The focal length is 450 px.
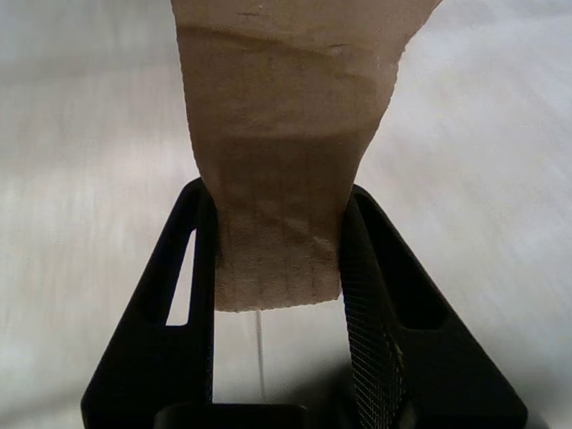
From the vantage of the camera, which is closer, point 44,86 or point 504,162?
point 44,86

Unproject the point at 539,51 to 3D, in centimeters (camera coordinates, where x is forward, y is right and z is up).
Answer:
(30.3, 15.8, 10.3)

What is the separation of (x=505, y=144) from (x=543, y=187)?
3.18 inches

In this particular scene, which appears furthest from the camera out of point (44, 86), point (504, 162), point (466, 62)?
point (504, 162)

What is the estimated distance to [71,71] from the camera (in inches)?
8.04

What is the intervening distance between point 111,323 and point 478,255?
0.329 m

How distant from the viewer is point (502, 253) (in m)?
0.450

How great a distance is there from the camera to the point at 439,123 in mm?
313

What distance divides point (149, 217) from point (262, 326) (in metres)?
0.167

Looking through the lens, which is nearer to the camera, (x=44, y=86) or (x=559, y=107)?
(x=44, y=86)

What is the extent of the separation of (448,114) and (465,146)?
3.7 cm

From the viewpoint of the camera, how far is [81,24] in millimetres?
193

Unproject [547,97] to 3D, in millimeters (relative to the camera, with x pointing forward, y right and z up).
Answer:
(334, 179, 81)

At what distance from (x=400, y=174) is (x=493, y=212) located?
12.0 cm

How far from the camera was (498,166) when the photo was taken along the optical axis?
0.365 meters

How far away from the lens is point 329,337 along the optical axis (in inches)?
16.82

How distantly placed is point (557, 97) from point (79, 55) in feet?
1.032

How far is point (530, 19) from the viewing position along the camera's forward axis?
0.284 m

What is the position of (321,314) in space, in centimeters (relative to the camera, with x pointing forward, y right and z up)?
(41.8, 3.0, -9.0)

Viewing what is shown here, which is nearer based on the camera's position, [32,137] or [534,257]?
[32,137]

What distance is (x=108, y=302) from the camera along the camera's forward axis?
1.019 feet

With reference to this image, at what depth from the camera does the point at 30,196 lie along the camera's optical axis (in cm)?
23.7

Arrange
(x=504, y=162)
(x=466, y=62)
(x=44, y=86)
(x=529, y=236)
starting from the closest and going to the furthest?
1. (x=44, y=86)
2. (x=466, y=62)
3. (x=504, y=162)
4. (x=529, y=236)
